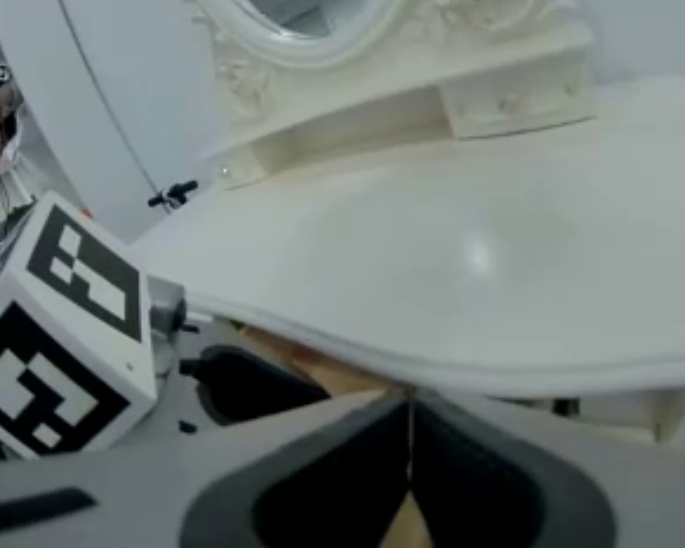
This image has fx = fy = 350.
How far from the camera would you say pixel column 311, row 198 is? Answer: 46.5 cm
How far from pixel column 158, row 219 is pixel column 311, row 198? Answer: 105.1 cm
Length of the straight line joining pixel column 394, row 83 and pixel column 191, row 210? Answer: 53.3 cm
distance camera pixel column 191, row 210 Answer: 75.3 cm
